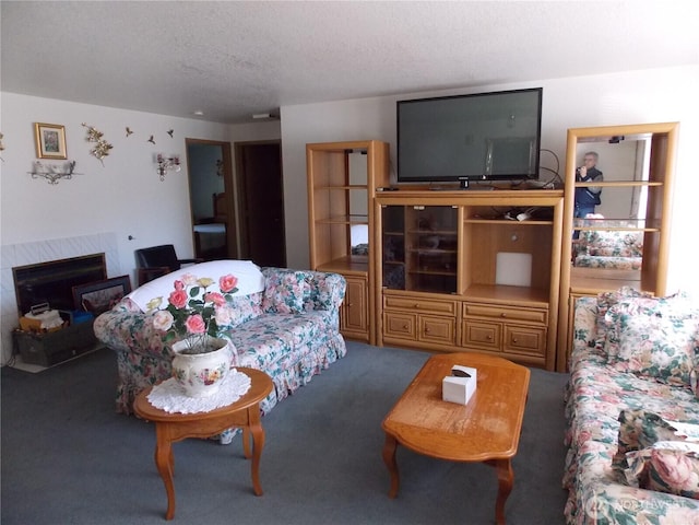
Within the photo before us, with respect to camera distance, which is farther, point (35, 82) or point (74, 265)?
point (74, 265)

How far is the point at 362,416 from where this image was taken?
3033 mm

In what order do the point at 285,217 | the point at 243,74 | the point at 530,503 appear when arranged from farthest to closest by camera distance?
1. the point at 285,217
2. the point at 243,74
3. the point at 530,503

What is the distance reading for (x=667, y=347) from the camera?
2.49m

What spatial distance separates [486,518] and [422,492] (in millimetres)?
315

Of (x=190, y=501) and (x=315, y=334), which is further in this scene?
(x=315, y=334)

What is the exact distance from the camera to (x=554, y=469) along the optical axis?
244 centimetres

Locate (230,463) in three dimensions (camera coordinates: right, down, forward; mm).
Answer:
(-633, 1071, 2557)

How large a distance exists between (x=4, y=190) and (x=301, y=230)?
2.60m

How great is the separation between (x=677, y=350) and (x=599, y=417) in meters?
0.73

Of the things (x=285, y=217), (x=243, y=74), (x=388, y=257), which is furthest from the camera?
(x=285, y=217)

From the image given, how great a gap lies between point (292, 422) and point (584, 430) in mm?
1671

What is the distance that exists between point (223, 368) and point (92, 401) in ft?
5.80

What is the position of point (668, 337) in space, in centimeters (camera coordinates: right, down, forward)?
(168, 39, 251)

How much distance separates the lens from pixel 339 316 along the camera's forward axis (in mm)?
4277

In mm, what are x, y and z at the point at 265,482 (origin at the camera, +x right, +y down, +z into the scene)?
(-417, 1098, 2387)

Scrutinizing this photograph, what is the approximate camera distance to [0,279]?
12.6 feet

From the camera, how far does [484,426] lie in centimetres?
212

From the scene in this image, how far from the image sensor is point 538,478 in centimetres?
238

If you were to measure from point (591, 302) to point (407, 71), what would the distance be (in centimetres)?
202

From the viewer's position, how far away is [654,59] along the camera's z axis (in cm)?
322

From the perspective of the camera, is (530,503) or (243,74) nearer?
(530,503)

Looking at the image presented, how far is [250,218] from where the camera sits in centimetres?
636
